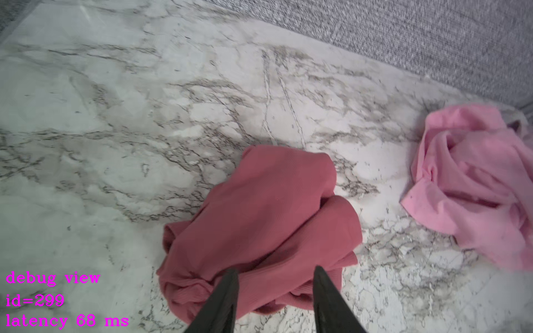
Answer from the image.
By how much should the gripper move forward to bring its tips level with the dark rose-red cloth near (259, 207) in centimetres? approximately 8.1 cm
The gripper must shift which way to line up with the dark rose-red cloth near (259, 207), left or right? left
